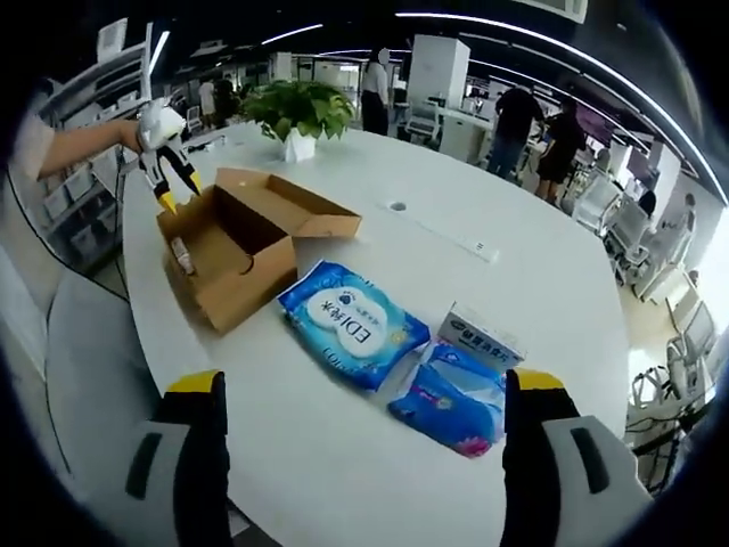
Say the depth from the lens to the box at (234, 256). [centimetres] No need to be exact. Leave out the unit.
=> 40
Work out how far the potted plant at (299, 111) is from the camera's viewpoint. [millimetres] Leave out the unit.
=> 600
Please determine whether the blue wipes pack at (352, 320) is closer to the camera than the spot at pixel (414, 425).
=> no
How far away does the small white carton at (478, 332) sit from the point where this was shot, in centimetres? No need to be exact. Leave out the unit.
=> 26
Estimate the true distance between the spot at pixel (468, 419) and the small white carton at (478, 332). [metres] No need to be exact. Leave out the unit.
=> 0.11
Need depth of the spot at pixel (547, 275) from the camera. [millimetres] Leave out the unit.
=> 428
